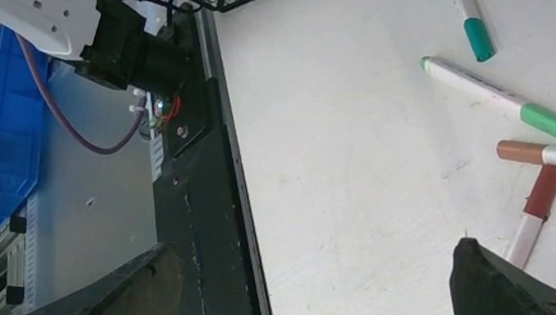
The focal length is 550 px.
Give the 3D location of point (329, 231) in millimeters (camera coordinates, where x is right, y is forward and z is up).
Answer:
(42, 434, -59)

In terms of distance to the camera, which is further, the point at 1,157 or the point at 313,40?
the point at 1,157

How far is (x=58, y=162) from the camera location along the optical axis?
0.899 meters

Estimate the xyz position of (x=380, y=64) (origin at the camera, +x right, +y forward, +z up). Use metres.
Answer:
(0.083, 0.439, 0.074)

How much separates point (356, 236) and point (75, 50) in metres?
0.330

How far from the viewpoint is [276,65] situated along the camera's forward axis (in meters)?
0.541

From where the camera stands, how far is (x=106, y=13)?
56.9cm

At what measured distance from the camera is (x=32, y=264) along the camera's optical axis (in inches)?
34.40

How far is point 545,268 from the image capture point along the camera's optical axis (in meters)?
0.304

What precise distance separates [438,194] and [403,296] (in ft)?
0.243

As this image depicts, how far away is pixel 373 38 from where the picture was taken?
17.83 inches

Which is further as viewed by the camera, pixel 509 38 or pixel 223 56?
pixel 223 56

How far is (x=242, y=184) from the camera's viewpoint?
0.550 metres

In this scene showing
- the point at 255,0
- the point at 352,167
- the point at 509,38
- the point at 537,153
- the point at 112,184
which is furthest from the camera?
the point at 112,184

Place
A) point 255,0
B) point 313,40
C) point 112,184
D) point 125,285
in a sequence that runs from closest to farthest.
point 125,285 → point 313,40 → point 255,0 → point 112,184

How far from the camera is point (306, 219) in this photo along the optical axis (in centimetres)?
45.7

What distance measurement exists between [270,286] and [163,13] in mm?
423

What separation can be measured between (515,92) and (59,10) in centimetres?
40.6

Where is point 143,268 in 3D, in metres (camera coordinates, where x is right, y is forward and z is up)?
(-0.029, 0.121, -0.024)

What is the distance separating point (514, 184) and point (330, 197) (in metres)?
0.154

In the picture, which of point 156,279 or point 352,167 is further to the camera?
point 352,167

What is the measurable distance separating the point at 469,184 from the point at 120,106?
0.548 metres

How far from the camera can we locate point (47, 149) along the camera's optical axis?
94.2 cm
